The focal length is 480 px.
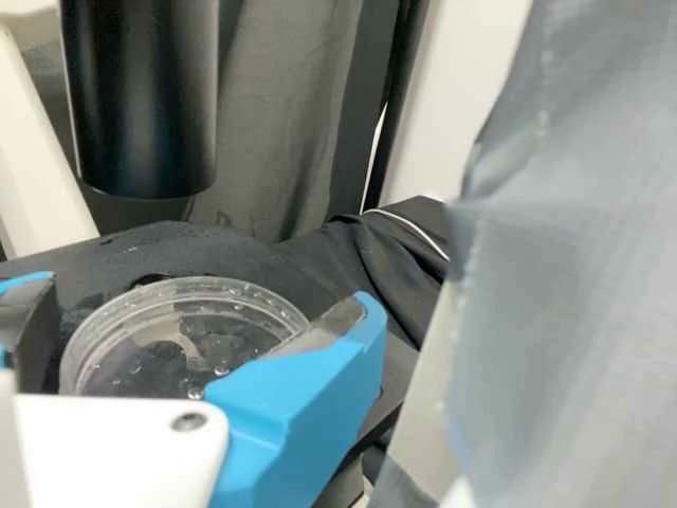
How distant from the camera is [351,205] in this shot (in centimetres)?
127.4

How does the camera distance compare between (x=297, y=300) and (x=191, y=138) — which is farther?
(x=297, y=300)

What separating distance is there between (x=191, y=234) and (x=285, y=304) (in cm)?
10.4

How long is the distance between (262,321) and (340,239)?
58.7 centimetres

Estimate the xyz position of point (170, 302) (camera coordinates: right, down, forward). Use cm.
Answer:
(-7.6, 2.2, 21.6)

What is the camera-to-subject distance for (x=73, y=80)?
0.135m

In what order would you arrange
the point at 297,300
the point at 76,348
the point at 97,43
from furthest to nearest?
1. the point at 297,300
2. the point at 76,348
3. the point at 97,43

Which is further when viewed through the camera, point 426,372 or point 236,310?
point 236,310

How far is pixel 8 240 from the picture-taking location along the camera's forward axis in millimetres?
248

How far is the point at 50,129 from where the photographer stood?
267 mm

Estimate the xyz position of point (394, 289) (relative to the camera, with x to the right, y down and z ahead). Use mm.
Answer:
(80, 52, 685)

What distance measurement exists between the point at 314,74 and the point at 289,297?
0.860 metres

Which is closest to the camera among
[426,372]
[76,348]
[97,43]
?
[426,372]

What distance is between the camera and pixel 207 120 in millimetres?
152

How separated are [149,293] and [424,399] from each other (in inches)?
6.26

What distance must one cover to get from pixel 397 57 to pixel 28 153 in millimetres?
953

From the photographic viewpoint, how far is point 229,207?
1.054 m

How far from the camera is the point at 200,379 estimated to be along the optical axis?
192mm

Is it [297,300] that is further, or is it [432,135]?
[432,135]

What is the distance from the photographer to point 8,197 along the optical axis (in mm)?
245

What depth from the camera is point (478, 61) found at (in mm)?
953

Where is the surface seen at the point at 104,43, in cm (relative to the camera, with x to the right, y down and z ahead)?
(-6.2, -5.5, 12.6)

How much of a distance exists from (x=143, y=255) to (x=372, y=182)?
99.6 centimetres
